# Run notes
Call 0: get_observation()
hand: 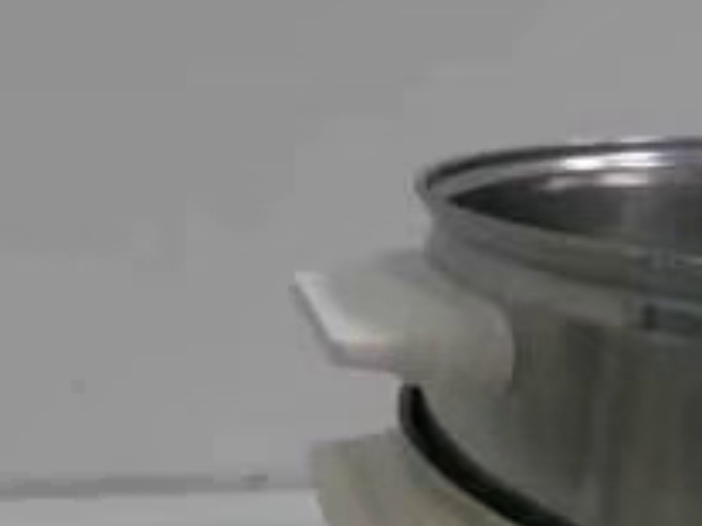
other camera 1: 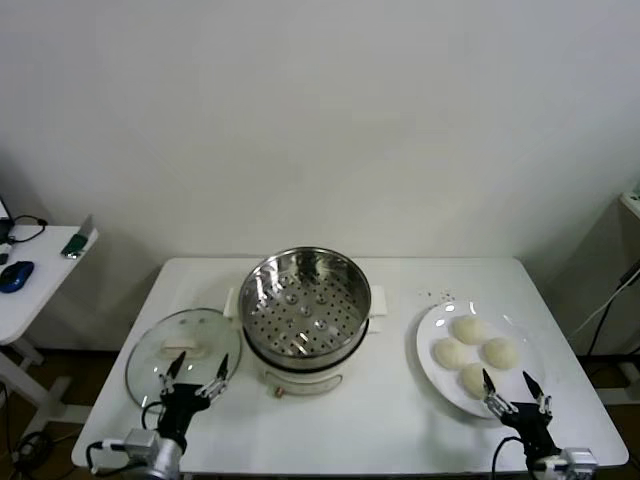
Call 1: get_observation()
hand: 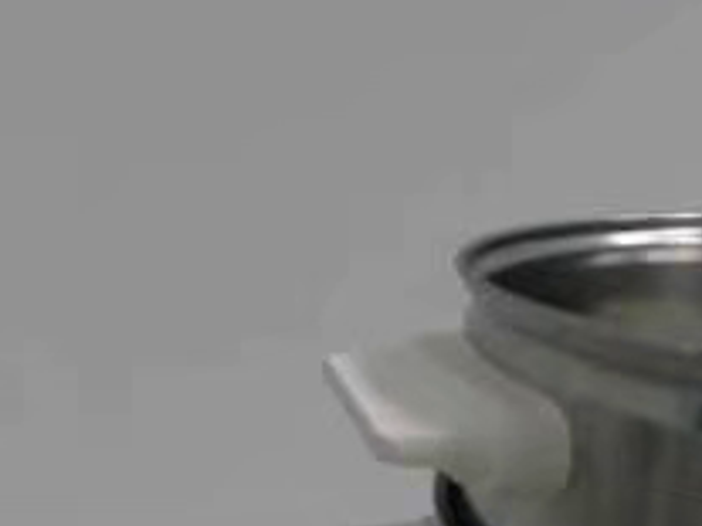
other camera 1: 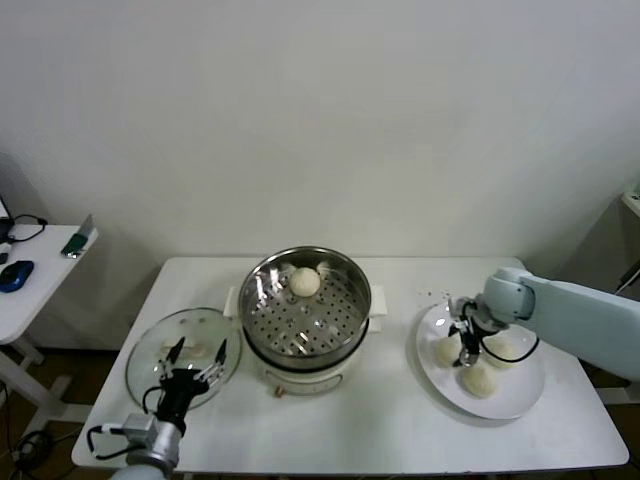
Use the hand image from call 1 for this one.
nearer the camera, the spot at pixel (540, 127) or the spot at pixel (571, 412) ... spot at pixel (571, 412)
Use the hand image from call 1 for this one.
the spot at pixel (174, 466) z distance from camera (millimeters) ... 620
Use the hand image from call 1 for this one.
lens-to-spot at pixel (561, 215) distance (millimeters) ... 628
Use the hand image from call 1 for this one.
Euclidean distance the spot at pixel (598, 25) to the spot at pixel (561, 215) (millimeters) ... 99
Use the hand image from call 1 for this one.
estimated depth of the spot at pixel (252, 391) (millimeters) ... 619
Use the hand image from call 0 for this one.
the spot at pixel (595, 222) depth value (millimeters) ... 436
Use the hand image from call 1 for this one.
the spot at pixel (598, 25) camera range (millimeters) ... 611
